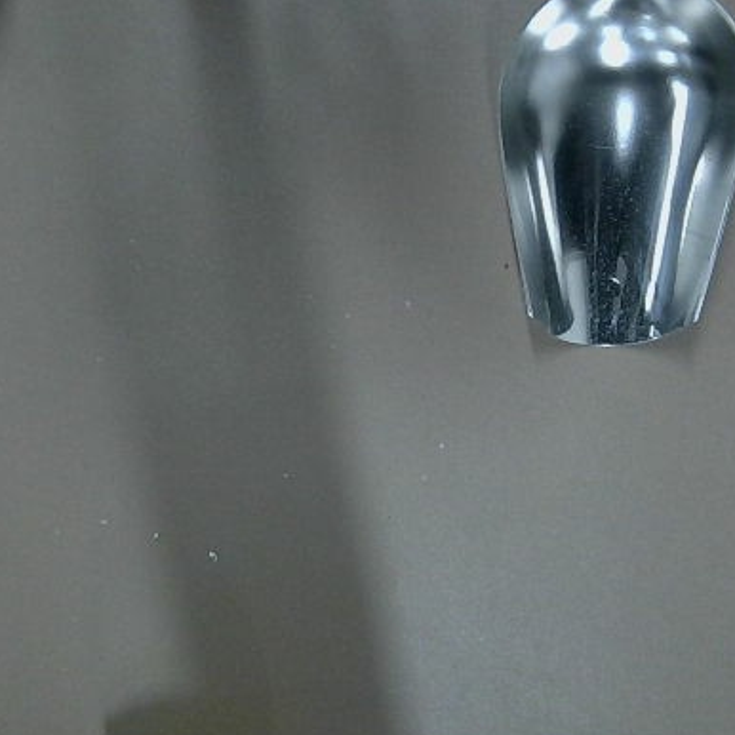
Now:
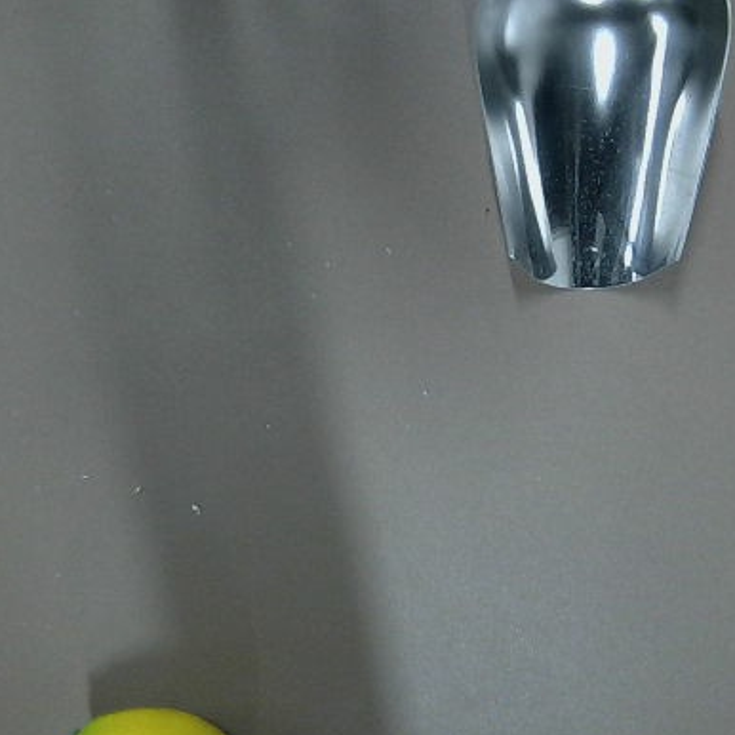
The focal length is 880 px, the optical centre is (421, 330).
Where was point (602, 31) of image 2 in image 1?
[623, 92]
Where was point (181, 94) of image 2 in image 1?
[206, 145]
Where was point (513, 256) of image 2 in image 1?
[531, 312]
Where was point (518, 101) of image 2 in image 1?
[540, 160]
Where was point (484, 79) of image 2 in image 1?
[506, 138]
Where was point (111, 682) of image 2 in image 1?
[126, 727]
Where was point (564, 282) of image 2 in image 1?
[582, 339]
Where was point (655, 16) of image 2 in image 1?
[676, 80]
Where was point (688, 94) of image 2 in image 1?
[708, 157]
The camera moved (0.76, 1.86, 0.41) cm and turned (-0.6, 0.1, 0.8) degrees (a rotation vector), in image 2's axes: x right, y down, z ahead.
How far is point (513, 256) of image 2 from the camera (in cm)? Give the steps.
Match in image 1: (531, 312)
Lens distortion: small
With the camera's turn undone = (531, 312) rotated by (0.6, -0.1, -0.8) degrees = (529, 301)
Shift in y = 301 - 256 = 45 px
Pixels from centre = 301 - 330 = -29 px
Depth = (focal length · move down - pixels from centre · move ahead) / shift = (880 · 1.86 - (-29) · 0.41) / 45 = (1636.8 - (-11.89)) / 45 = 1648.69 / 45 = 36.6 cm
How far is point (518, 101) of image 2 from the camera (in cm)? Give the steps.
Match in image 1: (540, 160)
Lens distortion: small
With the camera's turn undone = (540, 160) rotated by (0.6, -0.1, -0.8) degrees = (536, 149)
Shift in y = 149 - 101 = 48 px
Pixels from centre = 149 - 330 = -181 px
Depth = (focal length · move down - pixels from centre · move ahead) / shift = (880 · 1.86 - (-181) · 0.41) / 48 = (1636.8 - (-74.21)) / 48 = 1711.01 / 48 = 35.6 cm
